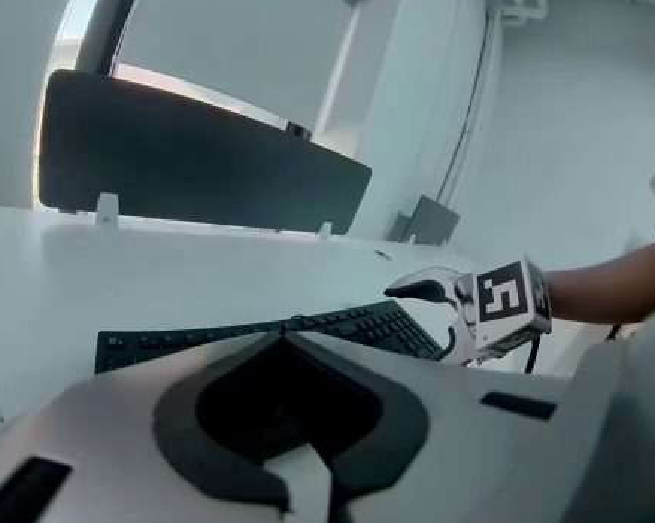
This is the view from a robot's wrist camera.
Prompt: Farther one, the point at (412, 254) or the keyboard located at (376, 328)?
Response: The point at (412, 254).

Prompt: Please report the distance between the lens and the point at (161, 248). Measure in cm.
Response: 29.9 centimetres.

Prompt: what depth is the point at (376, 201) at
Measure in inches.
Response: 36.5 inches.

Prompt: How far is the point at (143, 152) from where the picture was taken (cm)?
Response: 25.9 centimetres.

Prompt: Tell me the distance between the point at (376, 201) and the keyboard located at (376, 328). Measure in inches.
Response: 27.4 inches.

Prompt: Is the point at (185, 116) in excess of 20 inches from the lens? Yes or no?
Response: No.

